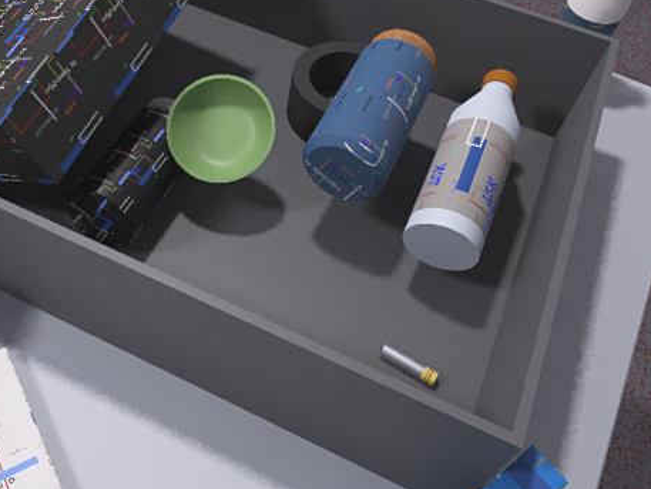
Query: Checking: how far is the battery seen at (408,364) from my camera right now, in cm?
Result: around 53.4 centimetres
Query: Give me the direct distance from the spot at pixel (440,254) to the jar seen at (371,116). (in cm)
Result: around 11.8 centimetres
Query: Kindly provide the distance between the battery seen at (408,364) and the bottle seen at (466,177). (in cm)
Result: around 14.6 centimetres
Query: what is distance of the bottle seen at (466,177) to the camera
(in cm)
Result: around 54.4 centimetres
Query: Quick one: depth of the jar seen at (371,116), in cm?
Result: around 53.4 centimetres
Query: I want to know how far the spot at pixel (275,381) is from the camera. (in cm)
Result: around 45.1 centimetres
